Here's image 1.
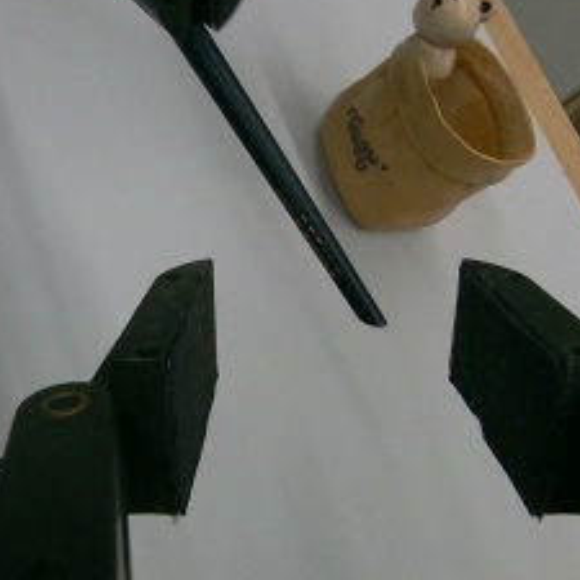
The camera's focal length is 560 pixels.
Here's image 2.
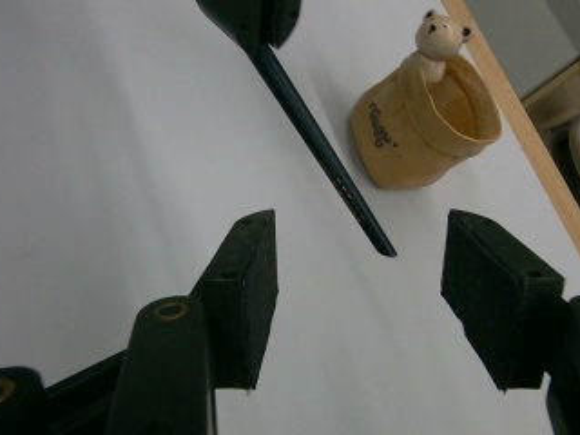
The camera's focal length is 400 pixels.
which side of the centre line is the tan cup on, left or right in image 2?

right

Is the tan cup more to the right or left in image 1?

right

